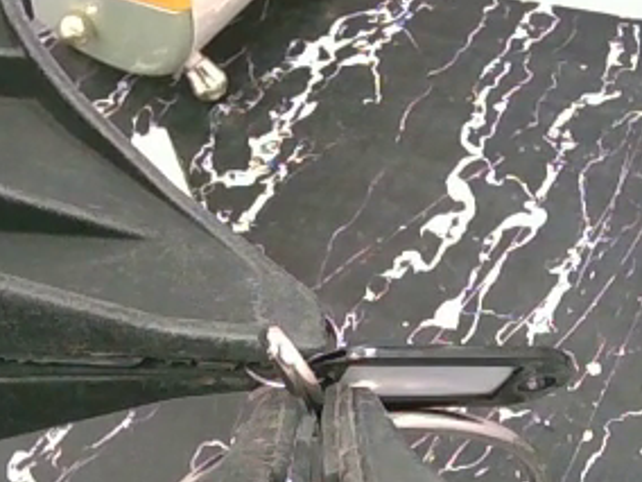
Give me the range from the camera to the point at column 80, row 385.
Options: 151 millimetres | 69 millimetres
151 millimetres

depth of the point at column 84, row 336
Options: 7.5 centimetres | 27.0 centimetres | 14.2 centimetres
14.2 centimetres

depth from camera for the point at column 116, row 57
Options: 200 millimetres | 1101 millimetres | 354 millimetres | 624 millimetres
624 millimetres

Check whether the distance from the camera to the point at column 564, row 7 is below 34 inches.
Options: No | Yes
Yes

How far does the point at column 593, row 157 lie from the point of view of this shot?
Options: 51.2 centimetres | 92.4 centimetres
51.2 centimetres

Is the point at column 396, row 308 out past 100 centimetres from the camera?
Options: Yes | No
No

